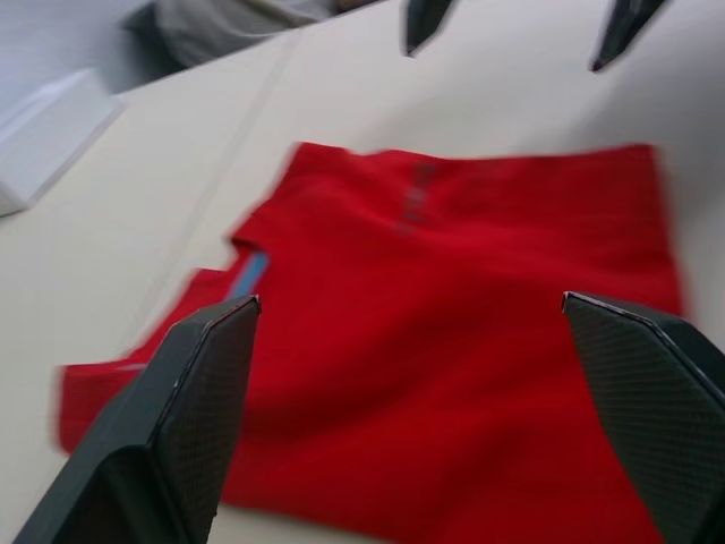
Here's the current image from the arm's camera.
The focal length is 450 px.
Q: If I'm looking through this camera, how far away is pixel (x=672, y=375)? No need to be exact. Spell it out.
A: seven centimetres
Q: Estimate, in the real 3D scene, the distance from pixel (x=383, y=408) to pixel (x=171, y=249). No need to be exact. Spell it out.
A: twenty-four centimetres
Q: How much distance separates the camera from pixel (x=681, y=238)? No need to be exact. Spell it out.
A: nineteen centimetres
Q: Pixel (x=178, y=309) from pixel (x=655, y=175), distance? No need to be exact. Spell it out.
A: twenty-seven centimetres
